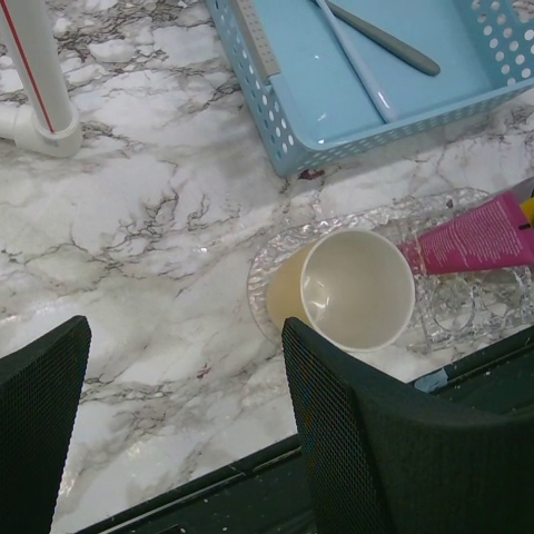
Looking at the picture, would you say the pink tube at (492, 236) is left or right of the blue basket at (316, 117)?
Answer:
right
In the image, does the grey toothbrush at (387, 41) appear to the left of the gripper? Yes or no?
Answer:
No
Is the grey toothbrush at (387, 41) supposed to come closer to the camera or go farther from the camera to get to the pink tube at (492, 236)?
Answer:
closer
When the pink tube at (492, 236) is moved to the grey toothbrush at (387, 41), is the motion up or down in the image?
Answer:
up
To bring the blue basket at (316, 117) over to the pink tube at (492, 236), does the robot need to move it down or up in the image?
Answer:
down
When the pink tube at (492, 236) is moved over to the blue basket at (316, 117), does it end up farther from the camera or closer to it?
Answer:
farther
